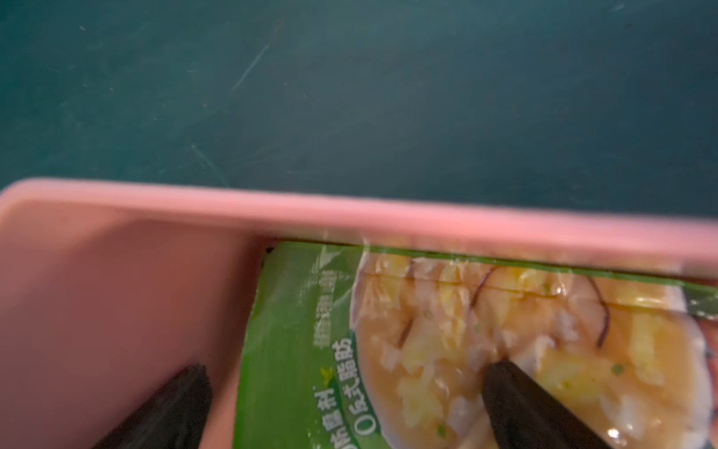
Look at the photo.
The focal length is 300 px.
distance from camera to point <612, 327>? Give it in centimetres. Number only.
9
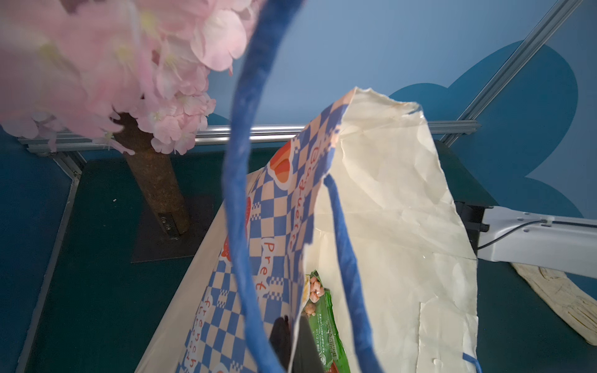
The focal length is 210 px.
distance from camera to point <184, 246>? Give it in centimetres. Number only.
40
